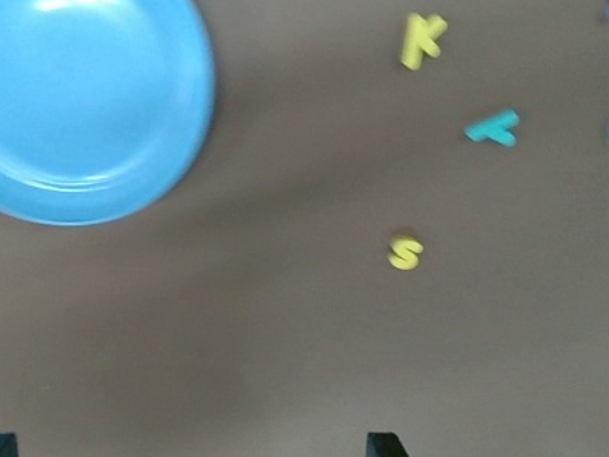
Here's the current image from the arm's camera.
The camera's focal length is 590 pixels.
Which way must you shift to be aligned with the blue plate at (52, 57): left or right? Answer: left
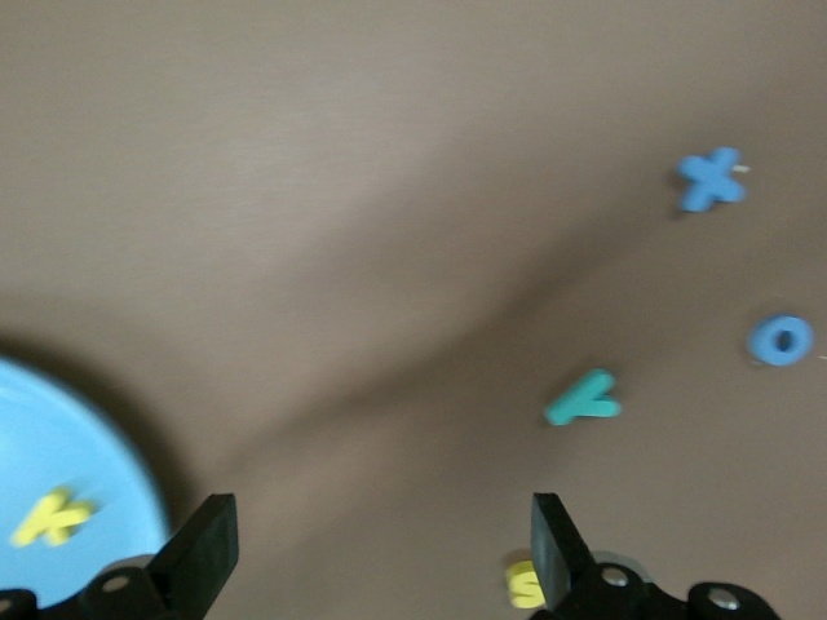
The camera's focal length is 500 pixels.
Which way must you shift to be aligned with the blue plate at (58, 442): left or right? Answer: left
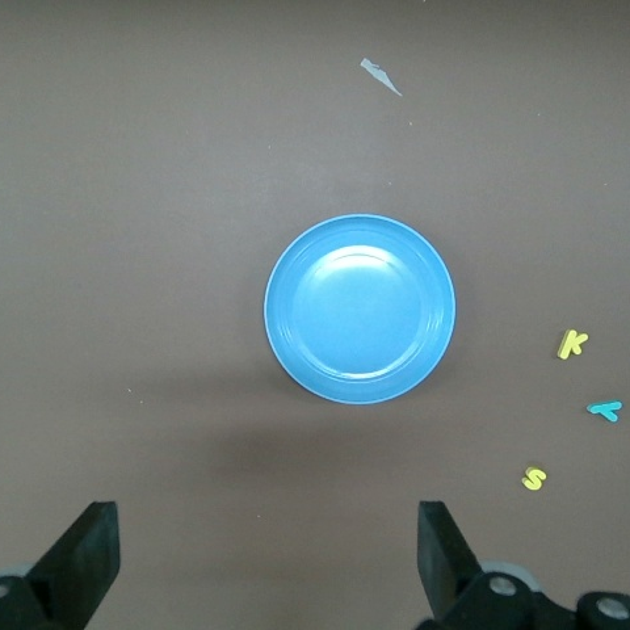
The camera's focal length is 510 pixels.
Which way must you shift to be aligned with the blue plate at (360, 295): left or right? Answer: right
